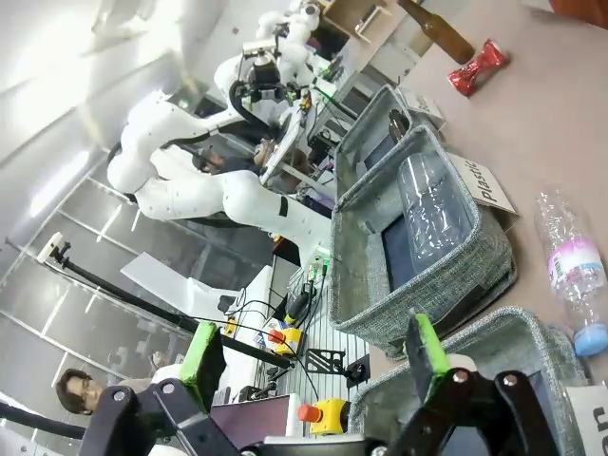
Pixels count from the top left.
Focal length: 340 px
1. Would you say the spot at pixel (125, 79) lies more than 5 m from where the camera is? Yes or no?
No.
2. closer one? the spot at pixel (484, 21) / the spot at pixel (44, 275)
The spot at pixel (484, 21).
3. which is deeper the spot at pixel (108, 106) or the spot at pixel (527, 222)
The spot at pixel (108, 106).
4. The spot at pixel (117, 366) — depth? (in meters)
~2.90 m.
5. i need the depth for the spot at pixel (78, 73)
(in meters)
~2.61 m.
